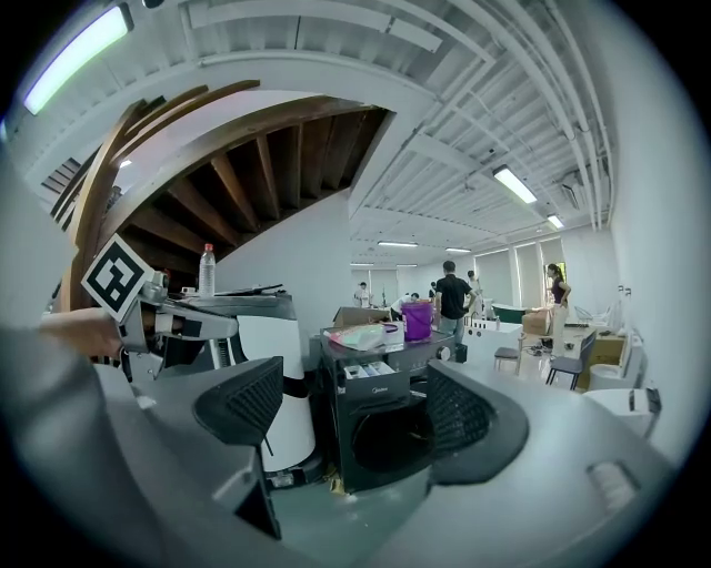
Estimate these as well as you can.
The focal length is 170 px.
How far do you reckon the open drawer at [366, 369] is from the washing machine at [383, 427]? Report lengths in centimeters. 25.6 cm
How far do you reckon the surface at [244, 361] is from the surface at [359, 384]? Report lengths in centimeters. 42.7 cm
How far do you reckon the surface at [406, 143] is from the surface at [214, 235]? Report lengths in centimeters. 193.3 cm
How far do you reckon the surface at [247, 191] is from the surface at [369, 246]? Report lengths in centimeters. 376.2 cm
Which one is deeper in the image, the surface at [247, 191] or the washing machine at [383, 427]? the surface at [247, 191]
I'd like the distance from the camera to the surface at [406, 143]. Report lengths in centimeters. 121.4 cm
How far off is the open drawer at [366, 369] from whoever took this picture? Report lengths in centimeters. 56.3 cm
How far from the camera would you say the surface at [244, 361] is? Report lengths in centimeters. 51.8 cm
